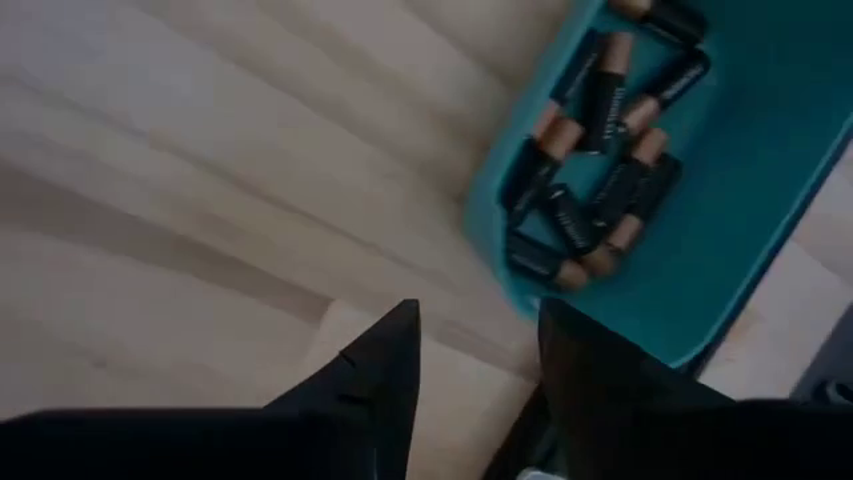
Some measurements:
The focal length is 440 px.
the teal tray near (747, 254) fingertip range:
13 cm
